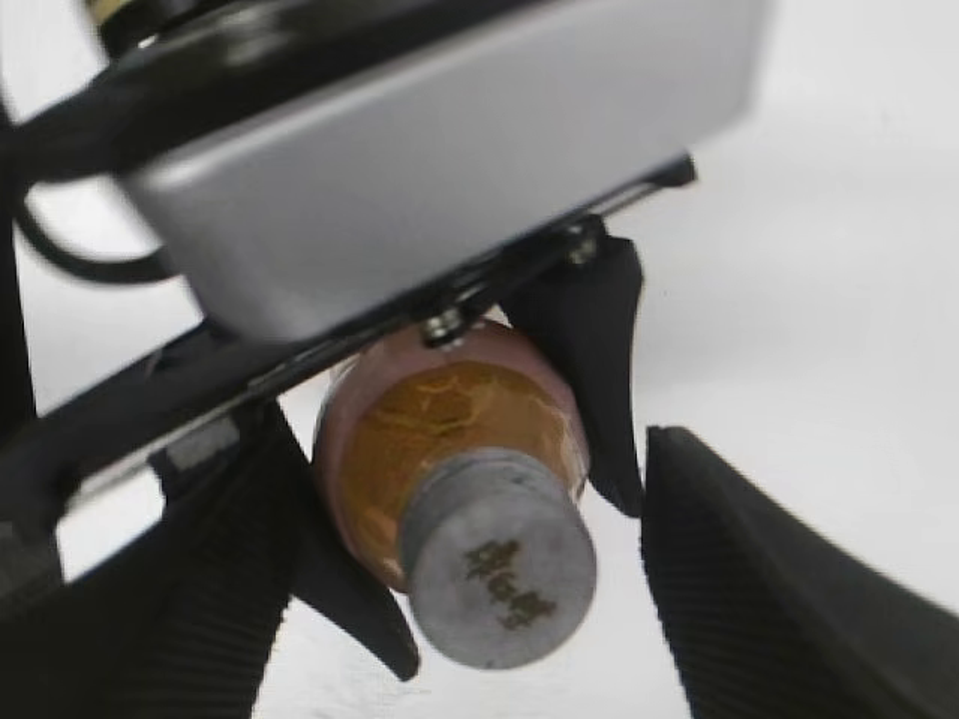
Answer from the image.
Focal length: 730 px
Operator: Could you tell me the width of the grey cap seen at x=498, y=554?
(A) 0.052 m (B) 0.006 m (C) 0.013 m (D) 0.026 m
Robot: (D)
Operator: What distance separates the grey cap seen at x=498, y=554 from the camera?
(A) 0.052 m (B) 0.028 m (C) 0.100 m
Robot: (C)
